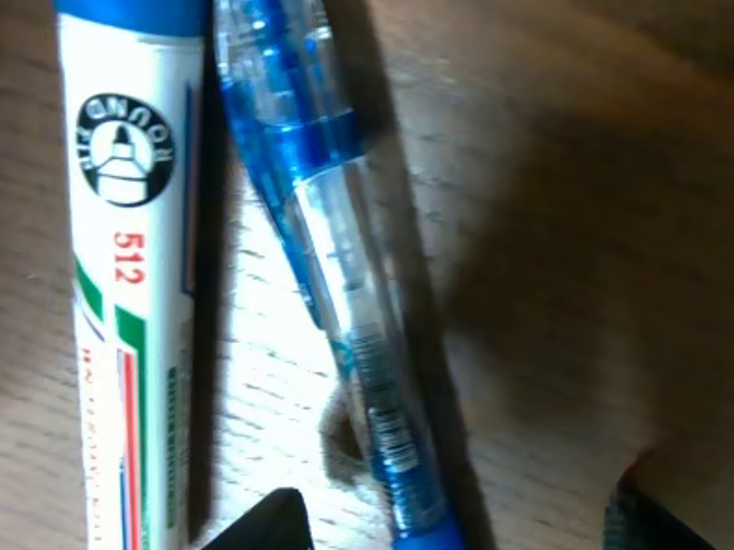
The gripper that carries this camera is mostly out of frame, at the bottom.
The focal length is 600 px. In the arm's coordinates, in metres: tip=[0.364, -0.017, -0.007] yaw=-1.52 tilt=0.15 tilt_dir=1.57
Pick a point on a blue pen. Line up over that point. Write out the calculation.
Blue pen: pixel (288, 106)
Spot straight below the gripper: (453, 536)
Error right in the image ≈ -0.017 m
Error up in the image ≈ 0.065 m
Image right, in the arm's axes = (cos(yaw), sin(yaw)) = (cos(-1.52), sin(-1.52)) = (0.051, -0.999)
Image up, in the arm's axes = (-sin(yaw), cos(yaw)) = (0.999, 0.051)
Move = error right · image right + error up · image up = -0.017 · (0.051, -0.999) + 0.065 · (0.999, 0.051) = (0.064, 0.020) m
Goal = tip + move = (0.364, -0.017) + (0.064, 0.020) = (0.428, 0.003) m
Length of the move = √(0.064² + 0.020²) = 0.067 m
Lined up to begin with (within 0.02 m)? 0.067 ≥ 0.02, so no
